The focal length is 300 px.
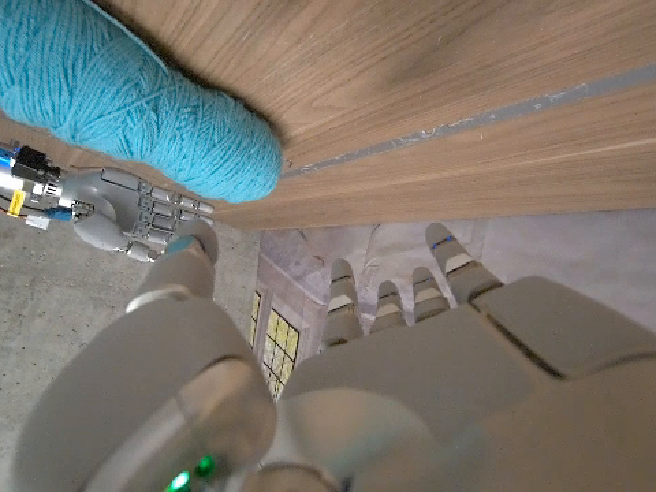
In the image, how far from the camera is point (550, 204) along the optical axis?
44.4 centimetres

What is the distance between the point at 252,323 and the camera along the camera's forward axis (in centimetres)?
103.5

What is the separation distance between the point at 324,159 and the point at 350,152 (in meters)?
0.05

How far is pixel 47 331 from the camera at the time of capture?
739 millimetres

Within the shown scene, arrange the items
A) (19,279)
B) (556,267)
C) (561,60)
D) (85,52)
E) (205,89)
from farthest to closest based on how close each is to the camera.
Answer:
1. (19,279)
2. (556,267)
3. (205,89)
4. (85,52)
5. (561,60)

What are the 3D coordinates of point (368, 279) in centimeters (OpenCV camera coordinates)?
(9.3, 7.1, 68.5)

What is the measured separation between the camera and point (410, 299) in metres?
0.59

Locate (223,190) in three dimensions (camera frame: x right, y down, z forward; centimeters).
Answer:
(-12.1, -5.9, 35.9)

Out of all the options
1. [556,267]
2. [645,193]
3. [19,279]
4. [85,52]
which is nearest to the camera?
[85,52]

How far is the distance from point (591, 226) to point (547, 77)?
0.976 ft

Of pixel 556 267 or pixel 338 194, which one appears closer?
pixel 556 267

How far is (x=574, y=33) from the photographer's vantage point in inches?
8.07

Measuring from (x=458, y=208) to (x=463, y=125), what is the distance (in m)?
0.23

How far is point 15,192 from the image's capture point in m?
0.37

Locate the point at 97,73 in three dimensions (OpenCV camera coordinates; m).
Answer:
(-0.186, -0.128, 0.254)

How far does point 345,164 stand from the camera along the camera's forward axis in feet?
1.50

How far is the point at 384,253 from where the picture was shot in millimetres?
673

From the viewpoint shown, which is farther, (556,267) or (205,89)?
(556,267)

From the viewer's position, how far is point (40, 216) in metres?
0.39

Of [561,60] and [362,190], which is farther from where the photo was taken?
[362,190]

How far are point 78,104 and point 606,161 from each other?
513mm

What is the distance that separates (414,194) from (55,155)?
750 millimetres

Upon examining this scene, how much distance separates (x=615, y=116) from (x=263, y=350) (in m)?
0.90
